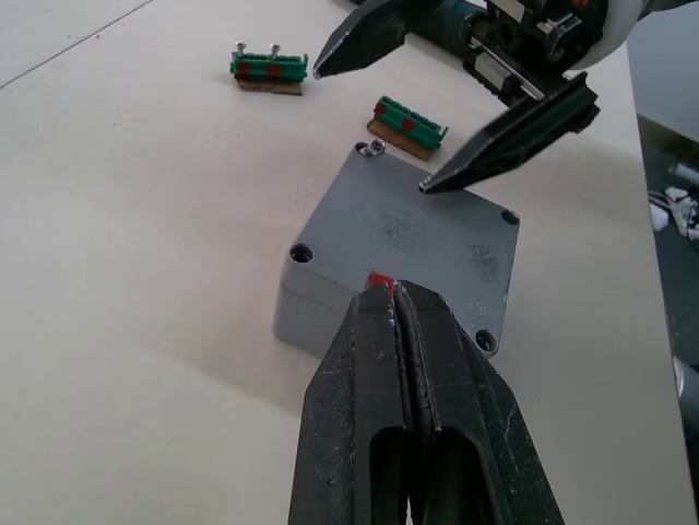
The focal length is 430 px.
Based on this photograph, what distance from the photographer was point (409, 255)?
0.525 ft

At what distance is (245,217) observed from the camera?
0.217m

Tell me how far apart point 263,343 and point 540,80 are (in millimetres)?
160

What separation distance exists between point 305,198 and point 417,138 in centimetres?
9.5

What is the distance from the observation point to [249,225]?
0.214 m

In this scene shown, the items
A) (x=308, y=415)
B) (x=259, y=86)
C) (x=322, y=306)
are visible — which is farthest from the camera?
(x=259, y=86)

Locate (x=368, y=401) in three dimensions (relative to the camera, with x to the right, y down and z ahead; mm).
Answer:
(3, 20, 60)

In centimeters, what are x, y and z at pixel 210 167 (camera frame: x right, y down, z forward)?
(-7.5, -5.0, 23.0)

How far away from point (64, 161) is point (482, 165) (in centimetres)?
19.7

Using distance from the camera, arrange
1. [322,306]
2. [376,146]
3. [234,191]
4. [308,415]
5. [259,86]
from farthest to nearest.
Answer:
[259,86] > [234,191] > [376,146] > [322,306] > [308,415]

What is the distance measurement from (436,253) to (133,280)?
127 millimetres

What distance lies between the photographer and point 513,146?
0.559 feet

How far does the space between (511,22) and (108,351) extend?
0.209 meters

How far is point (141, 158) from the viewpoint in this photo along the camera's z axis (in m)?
0.222

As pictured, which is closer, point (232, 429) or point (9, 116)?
point (232, 429)

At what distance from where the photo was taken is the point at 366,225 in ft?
0.533

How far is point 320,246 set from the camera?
152mm

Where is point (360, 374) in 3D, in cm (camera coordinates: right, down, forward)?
(0.2, 1.7, 6.4)

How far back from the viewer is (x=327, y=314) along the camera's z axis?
16.0 centimetres

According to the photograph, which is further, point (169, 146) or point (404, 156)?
point (404, 156)

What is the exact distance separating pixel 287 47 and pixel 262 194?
147 mm

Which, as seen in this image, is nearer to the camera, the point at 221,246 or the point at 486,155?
the point at 486,155

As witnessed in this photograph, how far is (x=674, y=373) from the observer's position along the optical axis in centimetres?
23.8
